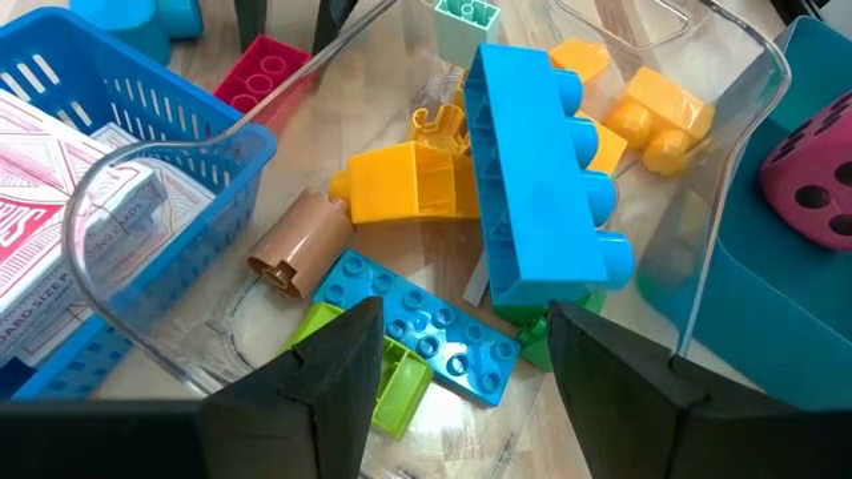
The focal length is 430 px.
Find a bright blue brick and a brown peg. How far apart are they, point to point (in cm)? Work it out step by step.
Bright blue brick: at (469, 351), depth ≈ 20.1 cm
Brown peg: at (300, 246), depth ≈ 18.4 cm
Offset in the image plane ≈ 8.8 cm
Depth offset = 20.1 − 18.4 = 1.7 cm
Distance = √(offset in the image plane² + depth offset²) = √(8.8² + 1.7²) = 9.0 cm
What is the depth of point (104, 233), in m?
0.150
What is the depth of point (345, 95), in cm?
26.7
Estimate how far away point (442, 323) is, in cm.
20.4
